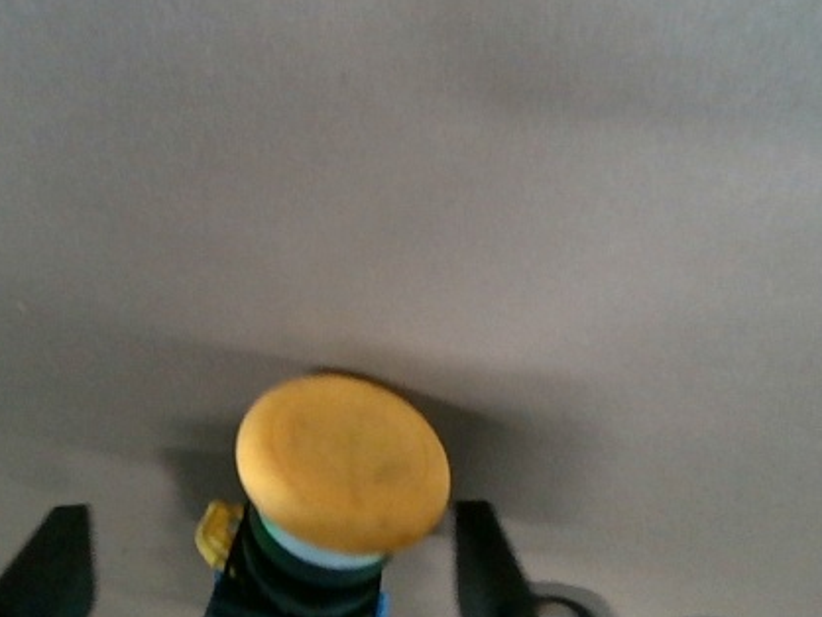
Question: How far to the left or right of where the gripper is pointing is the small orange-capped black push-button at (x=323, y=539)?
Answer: 0.4 in right, roughly.

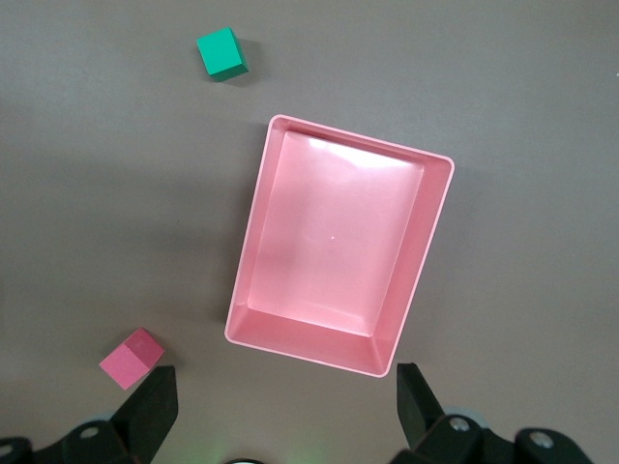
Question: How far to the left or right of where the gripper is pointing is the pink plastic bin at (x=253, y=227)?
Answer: 2.6 in left, roughly.

